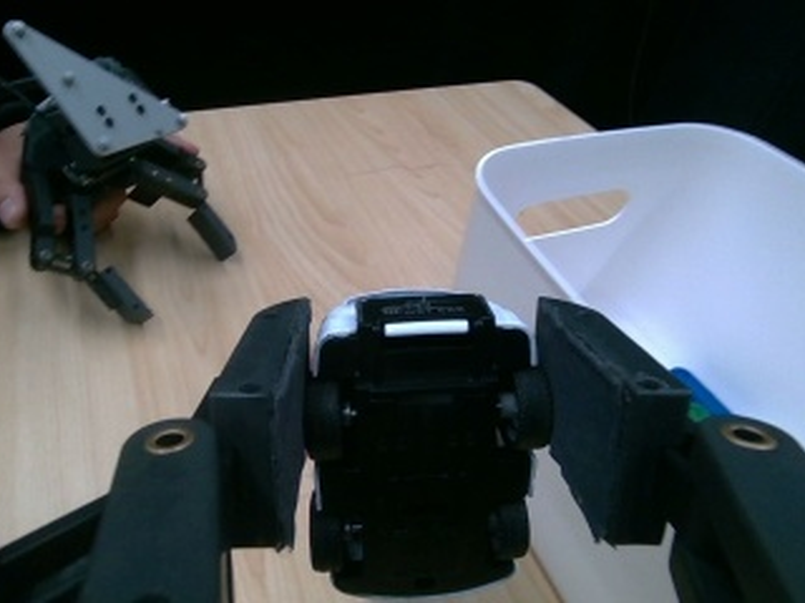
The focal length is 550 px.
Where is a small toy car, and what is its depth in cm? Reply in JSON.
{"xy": [416, 440], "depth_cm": 9.3}
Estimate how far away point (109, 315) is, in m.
0.352
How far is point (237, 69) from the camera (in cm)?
123.1
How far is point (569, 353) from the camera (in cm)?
8.6
